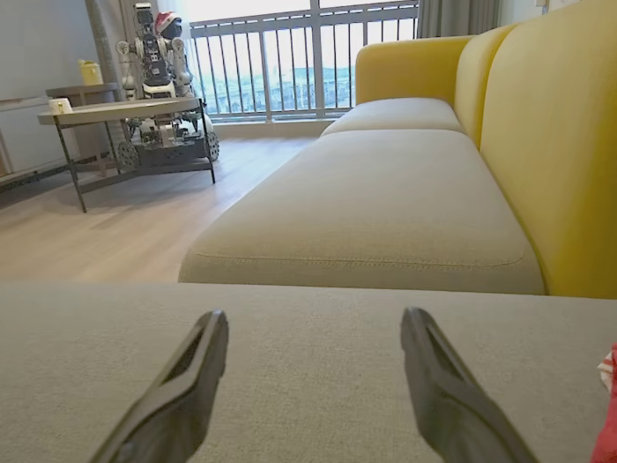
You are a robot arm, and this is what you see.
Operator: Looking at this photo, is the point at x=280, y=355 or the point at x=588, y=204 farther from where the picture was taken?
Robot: point at x=588, y=204
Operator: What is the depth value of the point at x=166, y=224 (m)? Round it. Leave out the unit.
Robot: 2.0
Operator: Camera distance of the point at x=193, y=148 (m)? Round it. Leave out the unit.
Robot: 3.0
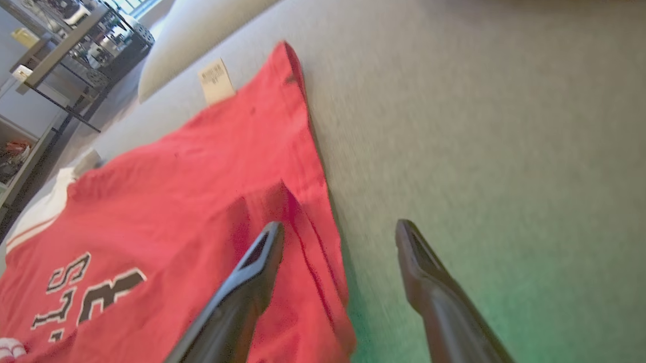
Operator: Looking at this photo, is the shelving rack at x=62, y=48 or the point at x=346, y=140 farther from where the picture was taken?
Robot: shelving rack at x=62, y=48
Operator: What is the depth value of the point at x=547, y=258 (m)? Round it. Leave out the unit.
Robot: 0.1
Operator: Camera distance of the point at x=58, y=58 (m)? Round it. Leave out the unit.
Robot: 1.8
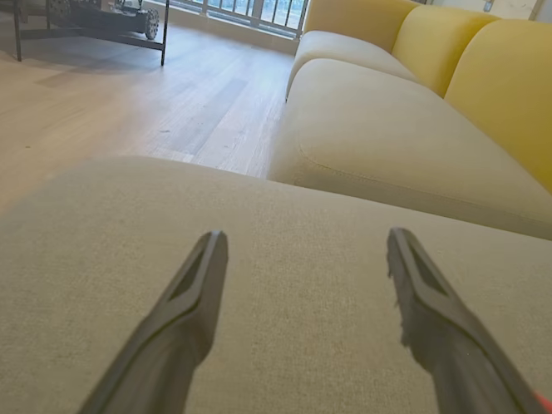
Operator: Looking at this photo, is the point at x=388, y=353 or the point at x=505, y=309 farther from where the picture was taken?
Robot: point at x=505, y=309
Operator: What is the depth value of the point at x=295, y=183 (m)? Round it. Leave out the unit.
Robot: 0.7
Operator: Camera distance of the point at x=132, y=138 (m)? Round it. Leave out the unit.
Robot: 1.4
